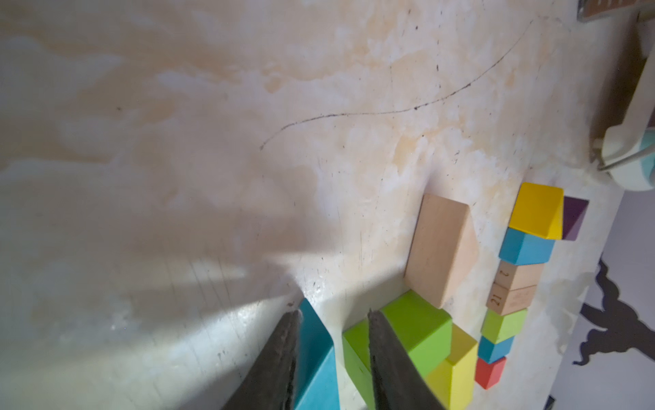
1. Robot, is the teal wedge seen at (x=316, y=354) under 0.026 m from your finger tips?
yes
